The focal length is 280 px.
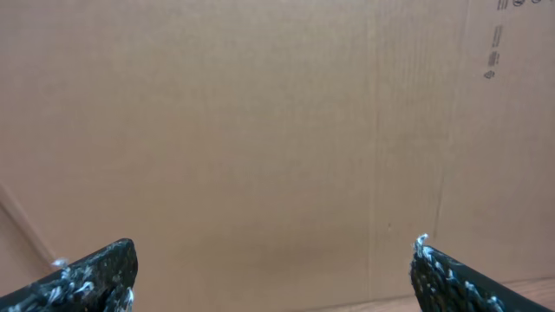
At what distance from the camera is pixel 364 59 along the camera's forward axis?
1.397 feet

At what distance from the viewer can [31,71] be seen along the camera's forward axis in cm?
42.2

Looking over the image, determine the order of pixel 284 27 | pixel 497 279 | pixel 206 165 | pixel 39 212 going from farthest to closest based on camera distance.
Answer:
pixel 497 279
pixel 39 212
pixel 206 165
pixel 284 27

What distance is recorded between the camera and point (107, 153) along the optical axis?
1.604ft

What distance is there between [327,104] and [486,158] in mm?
319

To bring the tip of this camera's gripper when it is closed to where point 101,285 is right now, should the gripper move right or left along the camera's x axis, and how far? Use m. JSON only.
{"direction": "left", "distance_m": 0.047}

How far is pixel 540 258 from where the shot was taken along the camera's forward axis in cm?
63.4

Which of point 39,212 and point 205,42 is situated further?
point 39,212

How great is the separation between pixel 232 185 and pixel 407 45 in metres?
0.37

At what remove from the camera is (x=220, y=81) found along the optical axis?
17.11 inches

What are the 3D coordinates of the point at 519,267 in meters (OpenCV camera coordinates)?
(0.556, 0.257, 0.646)

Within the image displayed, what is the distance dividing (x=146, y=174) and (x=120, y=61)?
19.7 cm

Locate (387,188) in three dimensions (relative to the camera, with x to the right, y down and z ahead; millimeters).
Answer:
(206, 61, 535)

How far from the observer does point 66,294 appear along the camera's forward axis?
0.06 metres

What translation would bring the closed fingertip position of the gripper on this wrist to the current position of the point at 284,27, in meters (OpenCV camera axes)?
(0.010, -0.219, 0.307)

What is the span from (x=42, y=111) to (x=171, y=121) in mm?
206

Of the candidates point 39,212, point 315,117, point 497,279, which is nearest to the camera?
point 315,117

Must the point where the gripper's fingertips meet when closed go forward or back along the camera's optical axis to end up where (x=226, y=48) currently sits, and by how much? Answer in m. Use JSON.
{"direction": "forward", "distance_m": 0.317}

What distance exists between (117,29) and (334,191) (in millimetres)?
438

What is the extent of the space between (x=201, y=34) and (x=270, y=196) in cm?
30.0

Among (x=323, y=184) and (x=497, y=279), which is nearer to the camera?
(x=323, y=184)

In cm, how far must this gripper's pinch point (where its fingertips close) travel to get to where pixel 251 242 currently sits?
51.9

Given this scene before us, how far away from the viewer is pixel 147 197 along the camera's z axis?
53.2 cm

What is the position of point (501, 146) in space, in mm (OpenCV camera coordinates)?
(400, -17, 500)

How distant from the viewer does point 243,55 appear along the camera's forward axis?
41.8cm

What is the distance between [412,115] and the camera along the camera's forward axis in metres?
0.47
